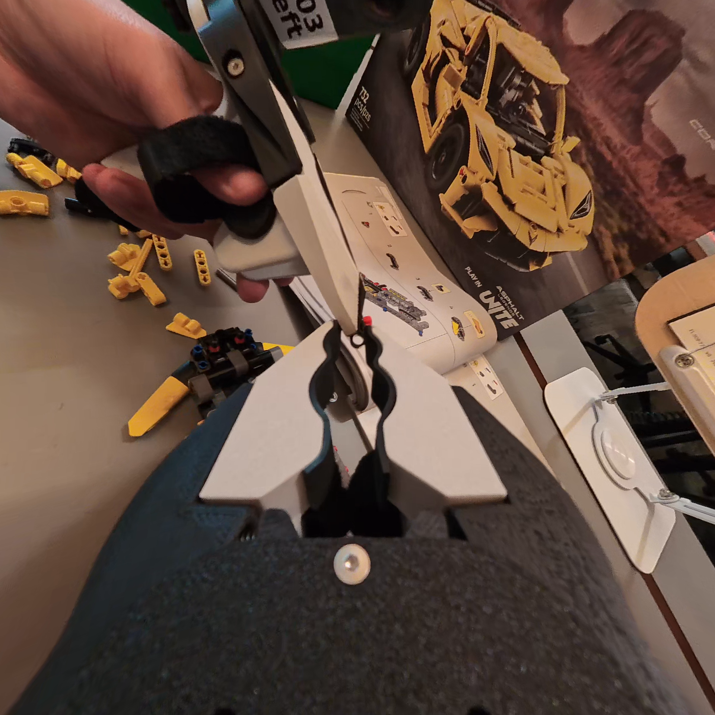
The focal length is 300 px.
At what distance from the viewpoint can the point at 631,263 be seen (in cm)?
27.1

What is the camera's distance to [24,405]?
0.512ft

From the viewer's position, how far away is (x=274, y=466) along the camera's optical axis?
7.0 centimetres

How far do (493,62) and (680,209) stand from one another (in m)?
0.214

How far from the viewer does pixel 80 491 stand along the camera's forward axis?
6.02 inches

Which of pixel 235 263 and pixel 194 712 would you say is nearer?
pixel 194 712

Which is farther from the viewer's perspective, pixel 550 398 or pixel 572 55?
pixel 550 398

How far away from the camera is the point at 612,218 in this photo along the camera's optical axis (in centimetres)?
26.8

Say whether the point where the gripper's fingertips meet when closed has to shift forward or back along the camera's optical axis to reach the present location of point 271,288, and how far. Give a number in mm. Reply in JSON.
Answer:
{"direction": "forward", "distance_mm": 104}

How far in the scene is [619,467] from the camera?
1.226ft

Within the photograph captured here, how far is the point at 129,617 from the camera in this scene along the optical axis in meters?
0.044

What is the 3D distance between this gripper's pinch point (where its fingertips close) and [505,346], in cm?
30.4

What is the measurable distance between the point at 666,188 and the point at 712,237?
1.611 metres

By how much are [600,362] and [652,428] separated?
0.762 m

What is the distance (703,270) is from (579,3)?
0.245m

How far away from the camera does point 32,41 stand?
0.114 meters

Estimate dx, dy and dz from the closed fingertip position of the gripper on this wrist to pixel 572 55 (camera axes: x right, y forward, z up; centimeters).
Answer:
(18.0, 9.9, 23.7)

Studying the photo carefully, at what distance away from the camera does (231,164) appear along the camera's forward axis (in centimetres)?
11.6

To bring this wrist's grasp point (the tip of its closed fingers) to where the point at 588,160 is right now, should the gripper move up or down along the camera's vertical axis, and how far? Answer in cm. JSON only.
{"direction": "up", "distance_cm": 16.0}

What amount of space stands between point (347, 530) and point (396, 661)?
18.1 centimetres

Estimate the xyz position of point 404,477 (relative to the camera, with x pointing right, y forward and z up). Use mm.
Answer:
(11, 68, -27)

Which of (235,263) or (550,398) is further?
(550,398)

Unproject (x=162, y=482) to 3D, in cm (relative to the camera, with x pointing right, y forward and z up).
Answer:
(-4.3, 6.7, -2.8)

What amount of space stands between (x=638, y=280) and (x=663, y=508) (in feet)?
12.047

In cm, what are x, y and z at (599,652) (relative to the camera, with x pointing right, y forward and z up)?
(3.3, 4.1, -4.0)

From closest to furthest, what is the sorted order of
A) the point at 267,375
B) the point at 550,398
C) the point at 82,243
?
the point at 267,375, the point at 82,243, the point at 550,398

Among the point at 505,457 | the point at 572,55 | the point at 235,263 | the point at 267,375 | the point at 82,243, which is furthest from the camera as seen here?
the point at 572,55
